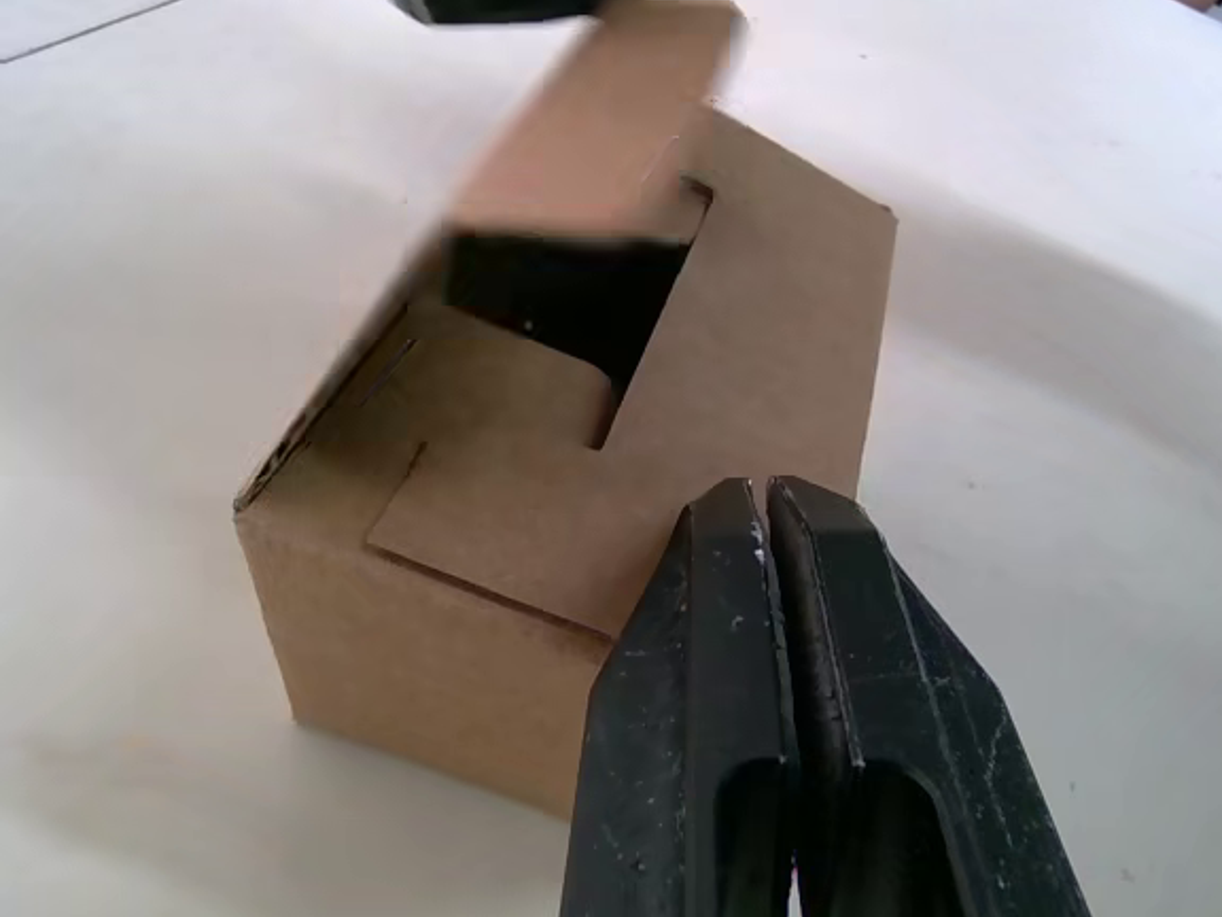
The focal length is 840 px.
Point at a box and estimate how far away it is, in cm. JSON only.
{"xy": [505, 389], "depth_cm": 10.2}
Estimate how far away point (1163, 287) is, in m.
0.31
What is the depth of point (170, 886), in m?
0.12
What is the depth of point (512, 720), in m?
0.10
